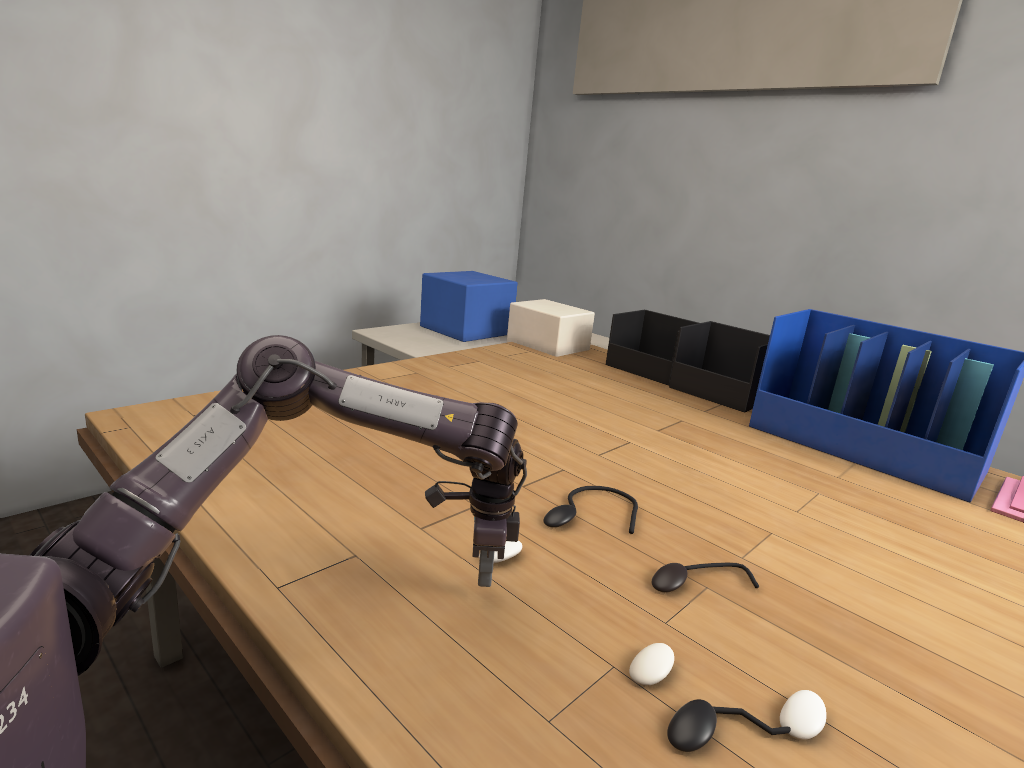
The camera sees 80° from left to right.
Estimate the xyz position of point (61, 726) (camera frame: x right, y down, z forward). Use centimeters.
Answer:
(-40.8, 31.0, 54.8)

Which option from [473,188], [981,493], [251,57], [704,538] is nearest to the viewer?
[704,538]

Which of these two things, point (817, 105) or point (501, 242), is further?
point (501, 242)

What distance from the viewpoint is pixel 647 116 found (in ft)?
10.06

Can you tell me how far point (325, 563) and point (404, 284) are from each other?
2.44 meters

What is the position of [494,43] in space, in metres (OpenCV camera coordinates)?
(-0.094, -1.829, 3.252)

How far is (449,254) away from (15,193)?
193.0 cm

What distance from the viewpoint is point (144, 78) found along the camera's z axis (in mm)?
2202

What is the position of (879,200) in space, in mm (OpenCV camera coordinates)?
(1473, -735, 2426)

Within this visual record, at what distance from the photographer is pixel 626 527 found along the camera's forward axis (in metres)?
1.21

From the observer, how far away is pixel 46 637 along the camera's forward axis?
51.8 centimetres

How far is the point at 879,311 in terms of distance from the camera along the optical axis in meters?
2.49

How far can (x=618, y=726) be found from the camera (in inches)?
29.95

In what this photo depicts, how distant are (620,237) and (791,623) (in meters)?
2.60

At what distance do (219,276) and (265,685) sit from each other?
2.17 m

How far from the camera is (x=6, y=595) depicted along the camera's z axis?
49.7 centimetres

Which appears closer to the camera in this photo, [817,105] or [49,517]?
[49,517]

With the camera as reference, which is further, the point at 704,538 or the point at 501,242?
the point at 501,242

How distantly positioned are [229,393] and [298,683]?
38.6cm

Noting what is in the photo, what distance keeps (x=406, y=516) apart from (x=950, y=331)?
7.442ft

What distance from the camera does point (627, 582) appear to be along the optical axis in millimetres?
1043

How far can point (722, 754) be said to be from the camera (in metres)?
0.74

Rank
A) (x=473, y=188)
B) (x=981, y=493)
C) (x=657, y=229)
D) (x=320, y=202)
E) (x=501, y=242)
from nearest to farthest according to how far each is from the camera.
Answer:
(x=981, y=493), (x=320, y=202), (x=657, y=229), (x=473, y=188), (x=501, y=242)
